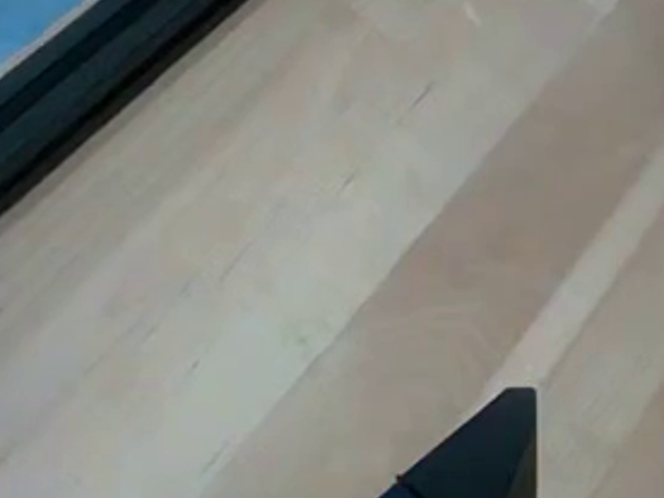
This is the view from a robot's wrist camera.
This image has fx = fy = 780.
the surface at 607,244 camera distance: 0.258 m
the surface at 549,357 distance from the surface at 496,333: 0.019 m
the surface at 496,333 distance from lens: 0.245 m
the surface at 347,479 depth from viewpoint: 0.229 m
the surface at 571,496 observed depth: 0.226 m
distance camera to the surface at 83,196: 0.261 m
